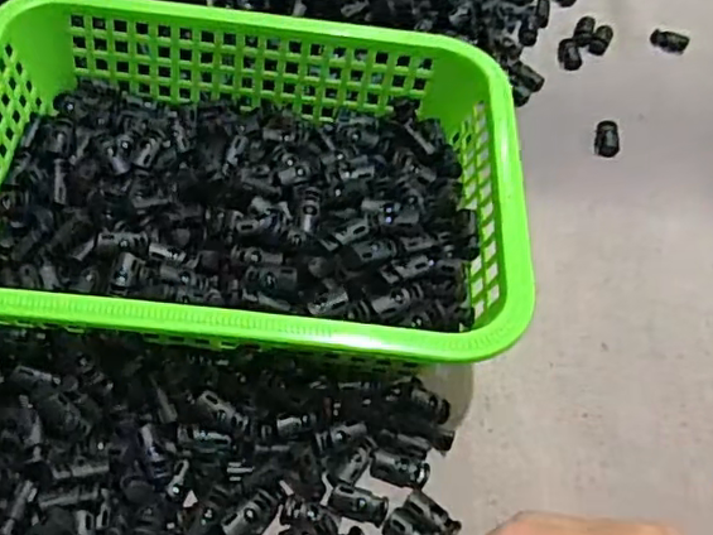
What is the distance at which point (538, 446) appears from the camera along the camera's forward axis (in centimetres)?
38.6

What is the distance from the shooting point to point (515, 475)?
1.226ft

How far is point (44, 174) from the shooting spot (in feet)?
1.25

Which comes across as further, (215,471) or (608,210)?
(608,210)

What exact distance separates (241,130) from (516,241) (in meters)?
0.18

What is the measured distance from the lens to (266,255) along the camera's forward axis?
14.48 inches

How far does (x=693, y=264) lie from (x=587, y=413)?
13.5 cm

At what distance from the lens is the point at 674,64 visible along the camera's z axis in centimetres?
60.9

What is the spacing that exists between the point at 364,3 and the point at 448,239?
218 mm

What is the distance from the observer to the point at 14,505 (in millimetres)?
295

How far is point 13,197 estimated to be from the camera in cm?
37.3

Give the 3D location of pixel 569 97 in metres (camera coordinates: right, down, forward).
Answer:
(0.149, -0.122, 0.561)

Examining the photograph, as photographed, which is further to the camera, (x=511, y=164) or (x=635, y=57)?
(x=635, y=57)

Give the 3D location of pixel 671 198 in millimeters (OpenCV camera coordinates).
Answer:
(200, -44, 511)

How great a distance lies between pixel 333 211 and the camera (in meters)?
0.38

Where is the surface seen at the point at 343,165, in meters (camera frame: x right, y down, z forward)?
(-0.010, -0.056, 0.412)

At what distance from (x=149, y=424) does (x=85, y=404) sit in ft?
0.11

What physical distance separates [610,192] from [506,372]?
16.4 centimetres

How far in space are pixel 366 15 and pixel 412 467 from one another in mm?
317

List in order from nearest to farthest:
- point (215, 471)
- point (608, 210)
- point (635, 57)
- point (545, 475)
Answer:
point (215, 471)
point (545, 475)
point (608, 210)
point (635, 57)

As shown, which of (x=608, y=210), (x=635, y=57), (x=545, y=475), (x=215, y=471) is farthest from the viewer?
(x=635, y=57)

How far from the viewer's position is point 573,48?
0.60m
